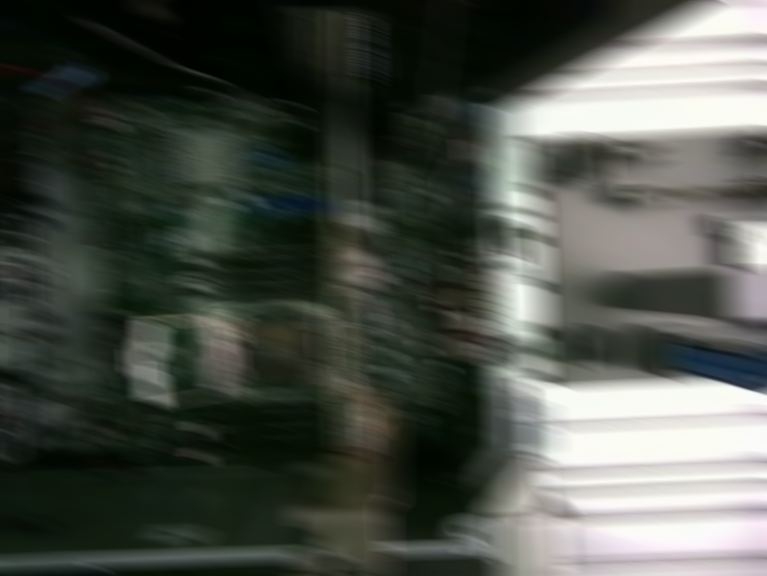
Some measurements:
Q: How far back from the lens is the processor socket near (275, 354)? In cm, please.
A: About 38.2 centimeters
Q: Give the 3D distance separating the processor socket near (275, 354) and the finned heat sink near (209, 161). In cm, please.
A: About 16.6 centimeters
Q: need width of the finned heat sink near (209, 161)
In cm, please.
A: About 4.3 centimeters
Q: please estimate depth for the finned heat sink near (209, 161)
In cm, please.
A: About 38.4 centimeters
